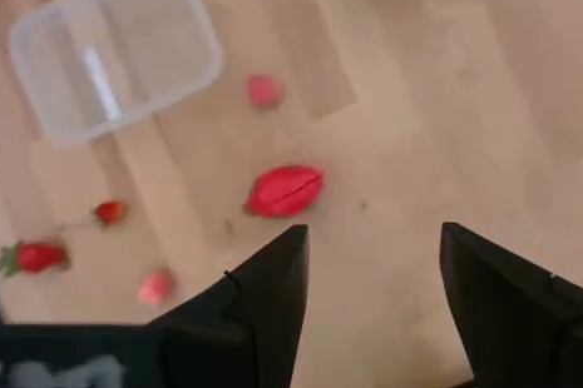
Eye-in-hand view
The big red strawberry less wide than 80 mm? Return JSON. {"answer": true}
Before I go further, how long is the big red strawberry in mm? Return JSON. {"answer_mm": 61}
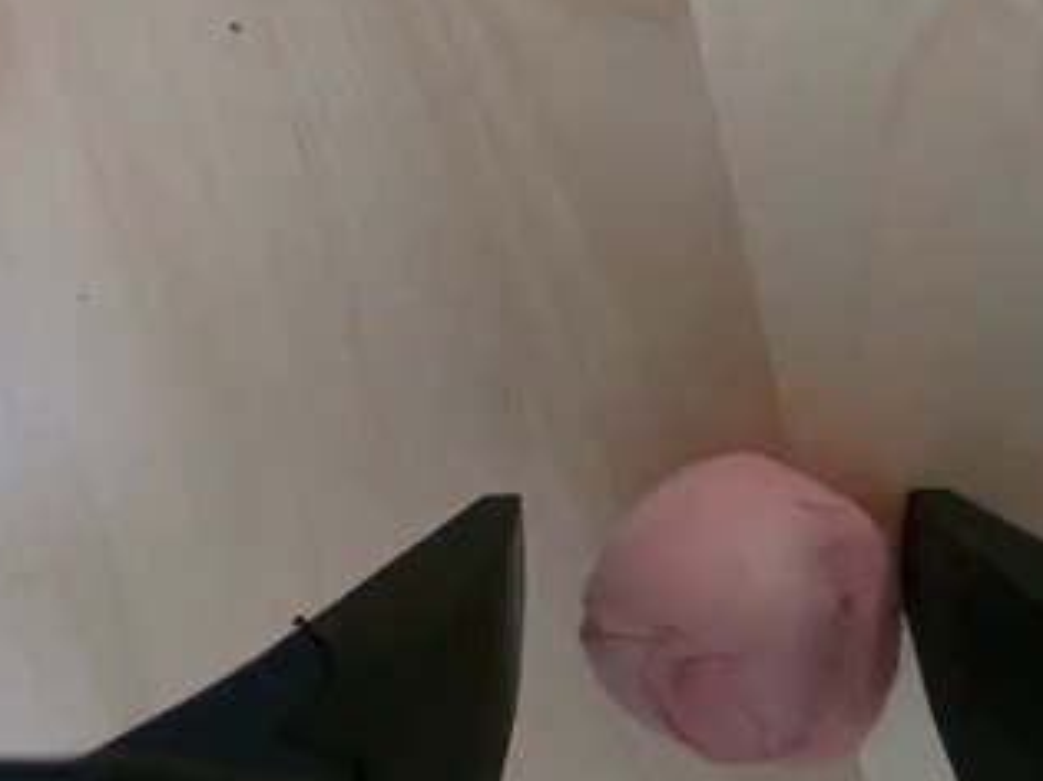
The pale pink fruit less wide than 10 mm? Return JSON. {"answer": false}
